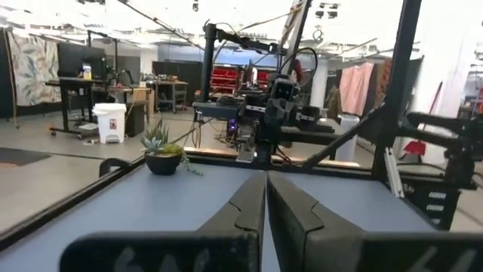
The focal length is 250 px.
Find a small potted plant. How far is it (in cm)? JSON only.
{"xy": [164, 154], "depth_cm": 64.5}
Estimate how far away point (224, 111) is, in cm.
120.8
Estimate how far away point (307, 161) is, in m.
0.756
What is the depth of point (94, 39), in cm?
506.8
